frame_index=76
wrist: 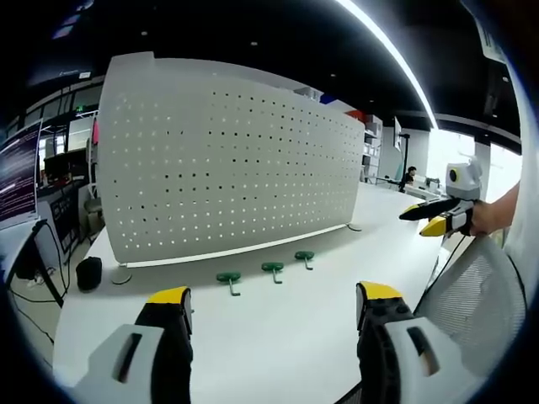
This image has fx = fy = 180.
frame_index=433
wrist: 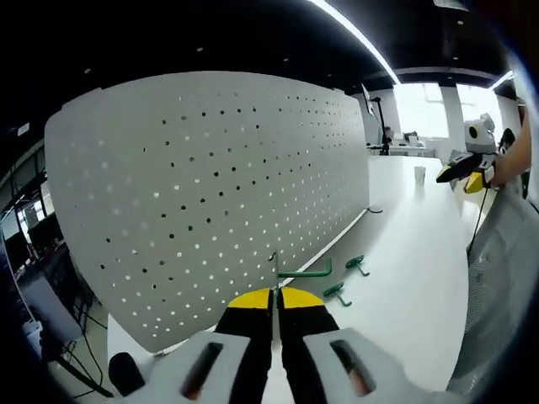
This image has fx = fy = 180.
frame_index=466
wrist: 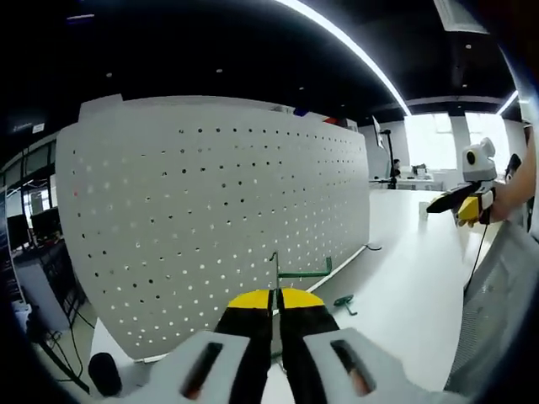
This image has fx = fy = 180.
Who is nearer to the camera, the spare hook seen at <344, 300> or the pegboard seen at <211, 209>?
The pegboard
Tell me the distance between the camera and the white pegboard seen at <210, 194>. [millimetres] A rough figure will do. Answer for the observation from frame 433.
Around 209 millimeters
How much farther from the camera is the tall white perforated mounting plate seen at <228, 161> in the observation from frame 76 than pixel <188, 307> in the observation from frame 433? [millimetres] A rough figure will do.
121 millimeters
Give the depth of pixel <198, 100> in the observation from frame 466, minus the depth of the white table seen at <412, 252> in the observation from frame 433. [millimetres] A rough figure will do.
2083 millimeters
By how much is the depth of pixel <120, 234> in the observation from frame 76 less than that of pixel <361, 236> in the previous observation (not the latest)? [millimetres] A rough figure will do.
171 millimeters
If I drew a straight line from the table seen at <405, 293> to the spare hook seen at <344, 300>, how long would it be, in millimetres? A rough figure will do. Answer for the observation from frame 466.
Around 144 millimeters
